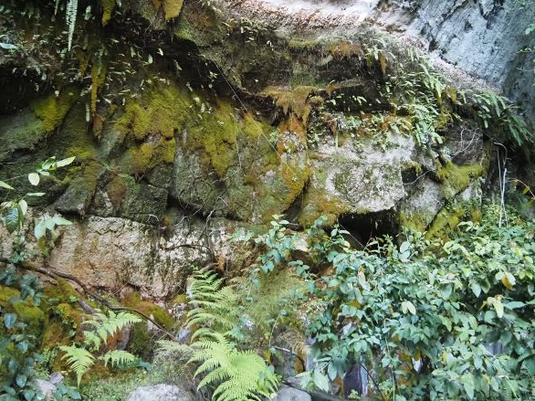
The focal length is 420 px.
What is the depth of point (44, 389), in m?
2.928
